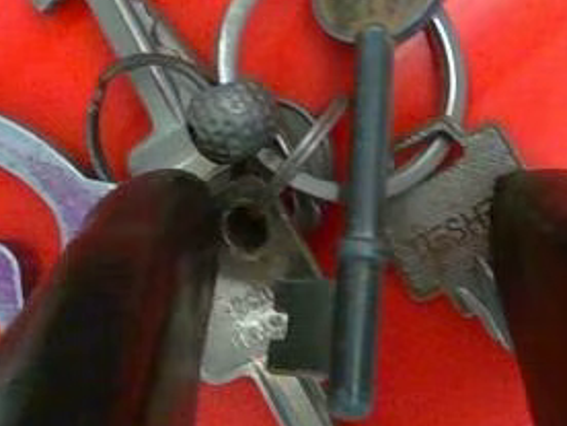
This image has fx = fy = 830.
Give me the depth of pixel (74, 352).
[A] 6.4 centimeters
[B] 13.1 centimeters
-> A
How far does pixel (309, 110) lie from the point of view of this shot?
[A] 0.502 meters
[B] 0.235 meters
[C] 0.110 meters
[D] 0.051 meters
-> C
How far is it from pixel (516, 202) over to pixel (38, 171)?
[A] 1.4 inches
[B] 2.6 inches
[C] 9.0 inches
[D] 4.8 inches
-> B
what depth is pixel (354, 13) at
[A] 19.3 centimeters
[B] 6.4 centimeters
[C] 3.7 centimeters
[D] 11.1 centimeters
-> D
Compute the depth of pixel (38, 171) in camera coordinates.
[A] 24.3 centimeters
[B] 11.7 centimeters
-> B
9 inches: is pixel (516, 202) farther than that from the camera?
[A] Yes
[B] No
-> B
